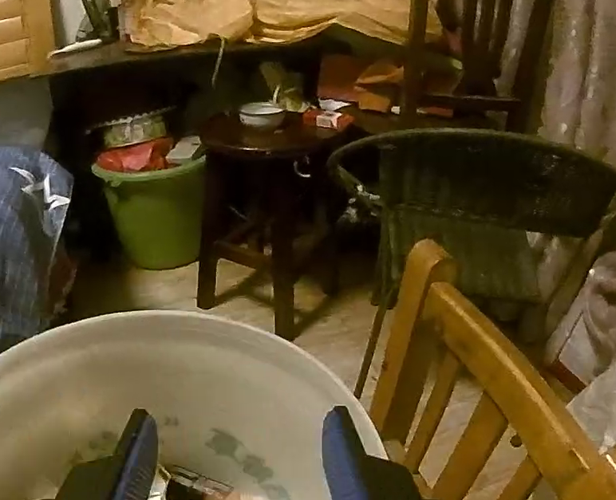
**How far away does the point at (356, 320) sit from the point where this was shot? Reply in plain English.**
The point at (356, 320) lies at roughly 1.178 m from the camera.

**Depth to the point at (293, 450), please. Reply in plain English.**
The distance between the lens and the point at (293, 450) is 0.296 m.

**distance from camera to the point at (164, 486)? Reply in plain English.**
Relative to the camera, the point at (164, 486) sits at a depth of 0.317 m.

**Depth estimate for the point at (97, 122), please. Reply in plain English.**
The picture puts the point at (97, 122) at a depth of 1.184 m.

